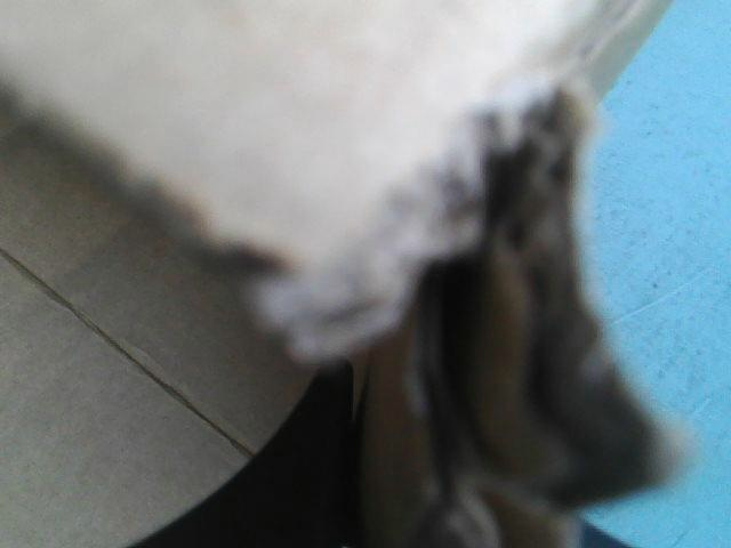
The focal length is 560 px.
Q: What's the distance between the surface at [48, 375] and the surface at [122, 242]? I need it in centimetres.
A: 5.5
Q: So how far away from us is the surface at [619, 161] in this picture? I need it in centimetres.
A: 26.9
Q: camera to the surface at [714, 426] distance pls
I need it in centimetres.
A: 22.4
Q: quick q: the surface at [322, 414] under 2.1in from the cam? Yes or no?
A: no
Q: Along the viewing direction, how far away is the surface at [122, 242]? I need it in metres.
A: 0.227
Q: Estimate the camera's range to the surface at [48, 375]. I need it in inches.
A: 8.1
